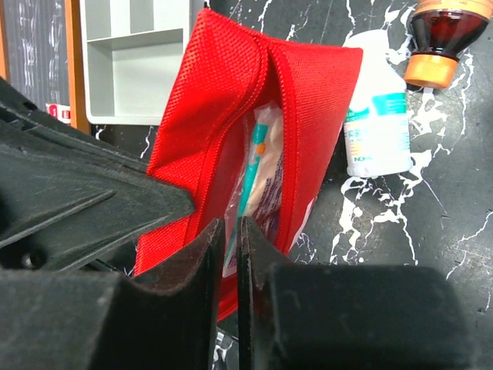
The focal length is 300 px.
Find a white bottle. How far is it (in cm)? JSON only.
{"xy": [375, 123], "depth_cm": 20.5}
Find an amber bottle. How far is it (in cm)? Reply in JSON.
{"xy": [445, 26], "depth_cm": 18.5}
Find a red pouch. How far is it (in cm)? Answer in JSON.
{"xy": [236, 69], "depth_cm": 10.2}
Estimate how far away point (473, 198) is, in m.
0.223
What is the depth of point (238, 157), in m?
0.143
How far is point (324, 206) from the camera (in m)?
0.273
